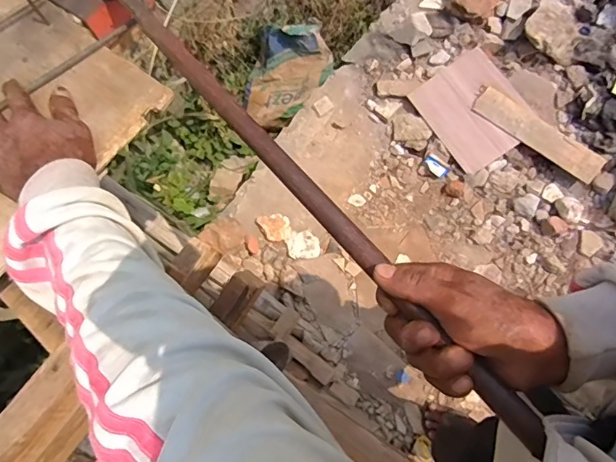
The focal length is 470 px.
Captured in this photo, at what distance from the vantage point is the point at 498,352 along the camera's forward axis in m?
0.307

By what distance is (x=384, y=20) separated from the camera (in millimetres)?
1693

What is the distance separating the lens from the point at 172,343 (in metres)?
0.287

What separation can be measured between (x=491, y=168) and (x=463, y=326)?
1.270 meters

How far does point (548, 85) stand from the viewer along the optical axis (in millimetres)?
1455

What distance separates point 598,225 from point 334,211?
51.21 inches

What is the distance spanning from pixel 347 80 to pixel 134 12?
1.242m

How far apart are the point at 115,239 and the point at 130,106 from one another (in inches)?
7.66

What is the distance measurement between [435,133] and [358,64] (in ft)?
1.303

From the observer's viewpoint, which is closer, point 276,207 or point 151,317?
point 151,317

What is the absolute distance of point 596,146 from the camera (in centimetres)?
142.6

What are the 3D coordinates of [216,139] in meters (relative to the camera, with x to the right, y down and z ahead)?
(-0.389, -0.392, 2.012)

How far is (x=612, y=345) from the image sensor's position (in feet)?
0.986

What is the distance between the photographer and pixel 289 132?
161.3cm

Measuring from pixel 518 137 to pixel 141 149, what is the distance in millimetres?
1432

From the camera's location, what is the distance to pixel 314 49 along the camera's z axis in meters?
1.956

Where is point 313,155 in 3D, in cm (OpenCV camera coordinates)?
(1.8, -25.7, 158.6)

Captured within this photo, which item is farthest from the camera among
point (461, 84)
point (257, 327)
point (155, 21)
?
point (461, 84)

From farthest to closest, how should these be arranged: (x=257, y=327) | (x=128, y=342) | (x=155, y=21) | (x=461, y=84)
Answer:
(x=461, y=84) → (x=257, y=327) → (x=155, y=21) → (x=128, y=342)

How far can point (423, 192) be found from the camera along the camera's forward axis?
4.923 ft

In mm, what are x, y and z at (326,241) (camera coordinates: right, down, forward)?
(59, 32, 1448)

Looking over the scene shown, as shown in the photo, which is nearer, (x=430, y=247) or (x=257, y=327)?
(x=257, y=327)

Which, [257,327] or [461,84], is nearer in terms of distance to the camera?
[257,327]
